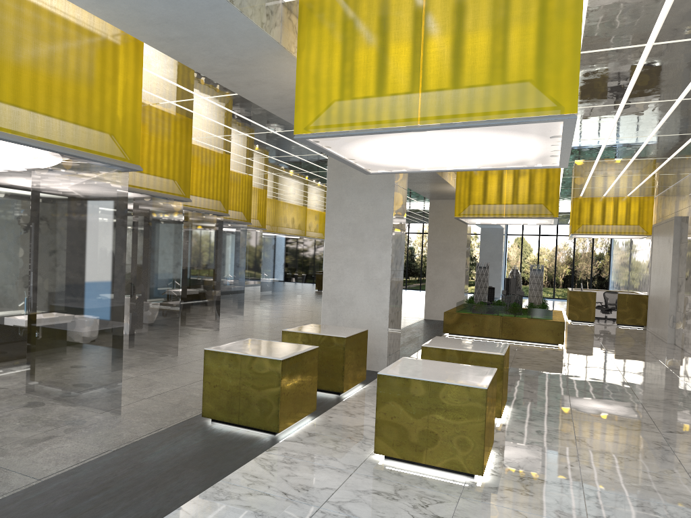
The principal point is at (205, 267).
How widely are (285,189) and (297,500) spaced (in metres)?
23.4

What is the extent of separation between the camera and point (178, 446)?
7.73 m

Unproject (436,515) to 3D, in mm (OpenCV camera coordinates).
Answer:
(2371, 2559, 5943)

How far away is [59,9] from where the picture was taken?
7.44 m

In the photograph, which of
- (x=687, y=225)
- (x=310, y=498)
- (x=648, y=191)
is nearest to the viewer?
(x=310, y=498)

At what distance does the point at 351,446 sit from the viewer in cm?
802

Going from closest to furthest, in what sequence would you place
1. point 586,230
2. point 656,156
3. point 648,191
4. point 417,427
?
point 417,427 → point 656,156 → point 648,191 → point 586,230

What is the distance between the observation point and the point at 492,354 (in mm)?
9444

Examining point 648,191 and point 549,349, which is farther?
point 648,191

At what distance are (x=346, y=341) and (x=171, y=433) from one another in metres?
4.10

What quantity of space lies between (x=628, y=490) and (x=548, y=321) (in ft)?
44.2

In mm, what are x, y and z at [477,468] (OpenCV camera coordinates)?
(3223, 2386, 6846)

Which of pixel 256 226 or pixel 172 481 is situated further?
pixel 256 226

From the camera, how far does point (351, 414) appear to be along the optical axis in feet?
31.7

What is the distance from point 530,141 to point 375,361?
24.2 feet

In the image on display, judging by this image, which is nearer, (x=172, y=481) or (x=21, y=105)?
(x=172, y=481)

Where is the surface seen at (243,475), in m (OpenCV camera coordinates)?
(0.45, 2.46, 6.82)

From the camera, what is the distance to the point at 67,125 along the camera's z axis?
7.67 meters

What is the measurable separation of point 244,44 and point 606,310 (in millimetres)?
28035

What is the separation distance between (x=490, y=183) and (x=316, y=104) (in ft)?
47.9

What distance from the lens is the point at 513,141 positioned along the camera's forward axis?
7.14 metres

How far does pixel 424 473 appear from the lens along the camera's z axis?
7.10 m

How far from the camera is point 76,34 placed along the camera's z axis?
773 cm
